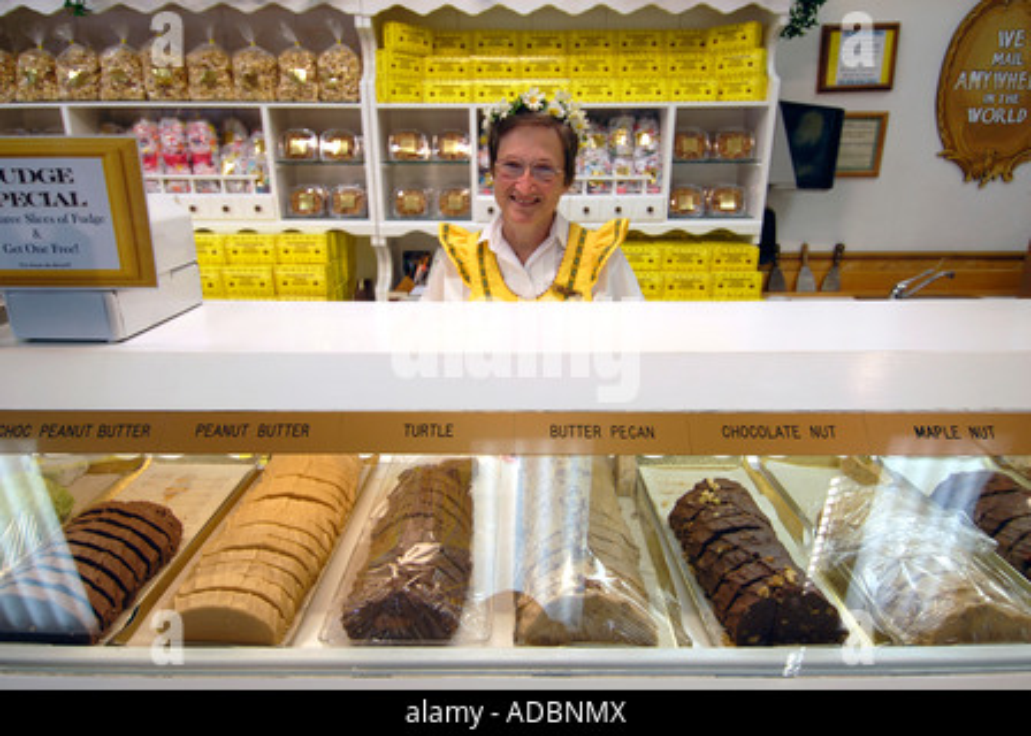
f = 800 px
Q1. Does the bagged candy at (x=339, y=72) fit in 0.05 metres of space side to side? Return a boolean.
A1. False

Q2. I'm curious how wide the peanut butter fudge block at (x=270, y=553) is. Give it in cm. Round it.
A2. 13

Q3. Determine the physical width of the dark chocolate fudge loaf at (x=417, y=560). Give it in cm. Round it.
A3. 12

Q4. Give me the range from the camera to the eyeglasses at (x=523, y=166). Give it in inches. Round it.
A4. 62

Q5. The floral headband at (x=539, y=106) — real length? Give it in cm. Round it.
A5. 19

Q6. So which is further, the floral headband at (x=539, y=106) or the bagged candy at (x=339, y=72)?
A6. bagged candy

